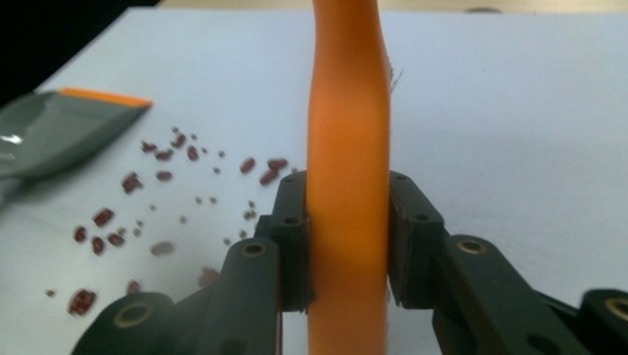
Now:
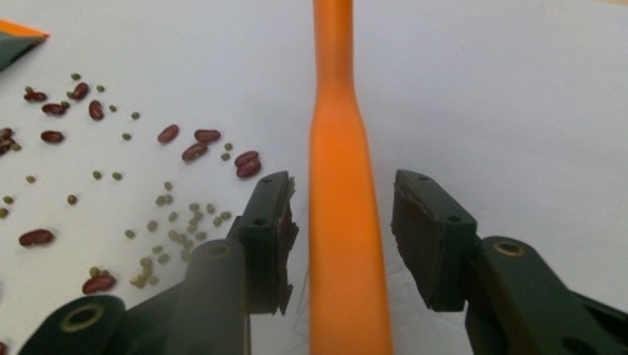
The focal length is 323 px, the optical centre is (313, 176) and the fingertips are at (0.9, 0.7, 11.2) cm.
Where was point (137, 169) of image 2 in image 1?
[227, 194]
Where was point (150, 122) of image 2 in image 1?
[233, 157]
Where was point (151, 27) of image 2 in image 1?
[226, 86]
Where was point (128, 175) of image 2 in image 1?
[220, 199]
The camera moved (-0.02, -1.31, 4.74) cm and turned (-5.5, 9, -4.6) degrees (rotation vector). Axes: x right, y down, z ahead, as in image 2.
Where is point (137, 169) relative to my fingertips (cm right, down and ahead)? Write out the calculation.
Match in image 1: (227, 194)
Lens distortion: small
With the camera's turn undone = (227, 194) rotated by (5.5, -9, 4.6) degrees = (170, 154)
Disparity in x = 170 - 137 = 33 px
Pixels from centre = 170 - 313 = -143 px
Depth = (focal length * move right - pixels from centre * move ahead) / disparity = (323 * (-0.02) - (-143) * 4.74) / 33 = (-6.46 - (-677.82)) / 33 = 671.36 / 33 = 20.3 cm
Right of the camera = (x - centre x) * depth / focal length = (137 - 313) * 20.3 / 323 = -11.1 cm
Down from the camera = (y - centre y) * depth / focal length = (169 - 176) * 20.3 / 323 = -0.4 cm
Offset = (right, down, depth) - fingertips = (-11.1, -0.4, 20.3) - (0.9, 0.7, 11.2) = (-12.0, -1.1, 9.1) cm
Between the fingers? no
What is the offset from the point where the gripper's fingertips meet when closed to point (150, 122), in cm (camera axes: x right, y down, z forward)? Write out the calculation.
Match in image 1: (233, 157)
Lens distortion: small
With the camera's turn undone = (233, 157) rotated by (5.5, -9, 4.6) degrees = (178, 115)
Disparity in x = 178 - 150 = 28 px
Pixels from centre = 178 - 313 = -135 px
Depth = (focal length * move right - pixels from centre * move ahead) / disparity = (323 * (-0.02) - (-135) * 4.74) / 28 = (-6.46 - (-639.9)) / 28 = 633.44 / 28 = 22.6 cm
Right of the camera: about -11.5 cm
Down from the camera: about -3.9 cm
Offset = (right, down, depth) - fingertips = (-11.5, -3.9, 22.6) - (0.9, 0.7, 11.2) = (-12.4, -4.6, 11.4) cm
Between the fingers? no
